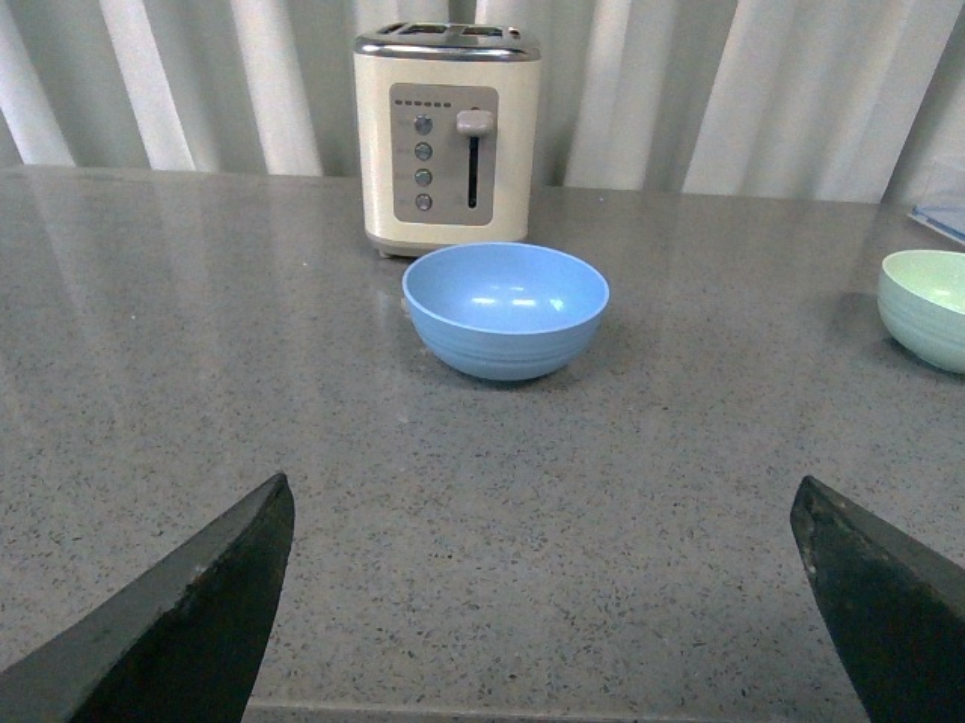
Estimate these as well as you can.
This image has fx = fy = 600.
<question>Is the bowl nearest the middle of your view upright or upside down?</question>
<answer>Upright</answer>
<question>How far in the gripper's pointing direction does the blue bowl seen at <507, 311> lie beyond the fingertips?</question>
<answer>33.5 cm</answer>
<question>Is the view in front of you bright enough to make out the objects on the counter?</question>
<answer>Yes, the scene is lit well enough to see the objects on the counter clearly.</answer>
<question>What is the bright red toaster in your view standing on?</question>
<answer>The toaster is cream rather than red, and it stands on a speckled grey-brown surface.</answer>
